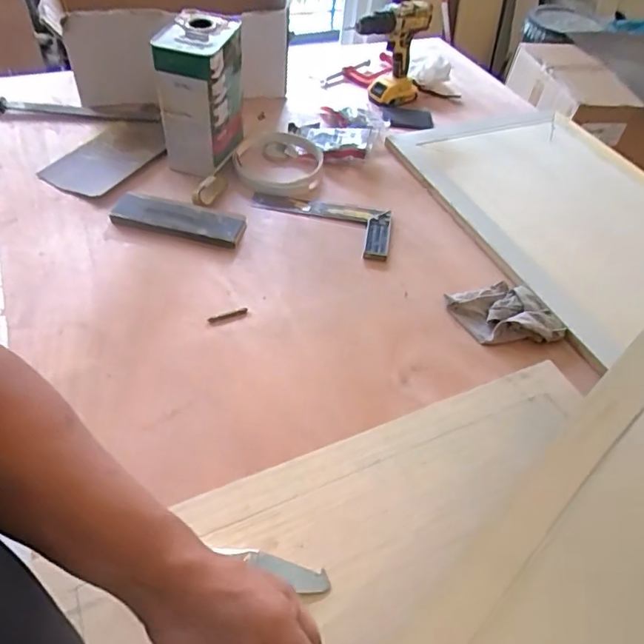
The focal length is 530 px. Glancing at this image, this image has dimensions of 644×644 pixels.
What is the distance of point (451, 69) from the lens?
1.302m

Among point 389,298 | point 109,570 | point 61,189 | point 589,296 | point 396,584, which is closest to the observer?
point 109,570

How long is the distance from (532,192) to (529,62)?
0.936 meters

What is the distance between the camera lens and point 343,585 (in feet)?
1.731

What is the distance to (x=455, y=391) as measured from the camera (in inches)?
27.29

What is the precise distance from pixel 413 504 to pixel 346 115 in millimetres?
877

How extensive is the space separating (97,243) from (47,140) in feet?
1.123

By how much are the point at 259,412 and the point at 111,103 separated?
79.2 centimetres

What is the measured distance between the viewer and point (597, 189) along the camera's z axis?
1065 mm

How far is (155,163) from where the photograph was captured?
39.57 inches

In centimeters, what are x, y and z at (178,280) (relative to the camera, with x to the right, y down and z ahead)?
(-22.3, -6.4, 81.4)

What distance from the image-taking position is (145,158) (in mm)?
1023

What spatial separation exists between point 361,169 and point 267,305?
421mm

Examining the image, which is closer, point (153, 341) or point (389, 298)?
point (153, 341)

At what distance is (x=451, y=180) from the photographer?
1.098 m

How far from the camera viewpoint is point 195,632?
342 millimetres

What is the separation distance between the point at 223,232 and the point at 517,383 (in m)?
0.514

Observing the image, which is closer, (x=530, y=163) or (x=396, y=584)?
(x=396, y=584)

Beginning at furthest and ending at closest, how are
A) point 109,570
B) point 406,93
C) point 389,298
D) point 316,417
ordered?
point 406,93 → point 389,298 → point 316,417 → point 109,570

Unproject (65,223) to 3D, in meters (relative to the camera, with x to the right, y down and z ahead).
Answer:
(-0.430, -0.165, 0.881)

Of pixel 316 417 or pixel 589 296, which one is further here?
pixel 589 296

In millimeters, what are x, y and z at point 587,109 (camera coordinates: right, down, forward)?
(824, -659, 1631)

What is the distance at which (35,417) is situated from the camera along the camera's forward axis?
1.162 feet
